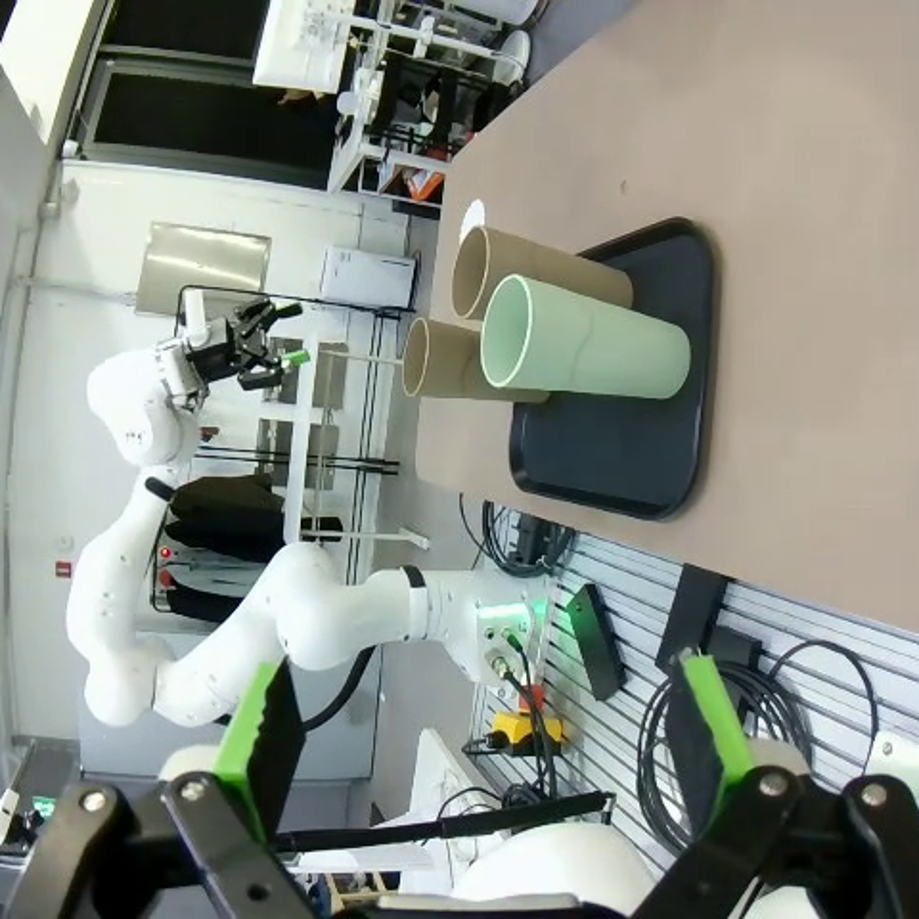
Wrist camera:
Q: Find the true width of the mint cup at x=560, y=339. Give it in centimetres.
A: 7 cm
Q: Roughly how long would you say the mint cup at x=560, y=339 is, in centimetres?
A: 17 cm
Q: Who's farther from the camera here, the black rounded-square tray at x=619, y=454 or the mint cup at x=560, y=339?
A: The black rounded-square tray
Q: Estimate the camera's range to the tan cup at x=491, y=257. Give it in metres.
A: 0.56 m
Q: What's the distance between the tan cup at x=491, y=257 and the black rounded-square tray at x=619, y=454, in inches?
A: 9 in
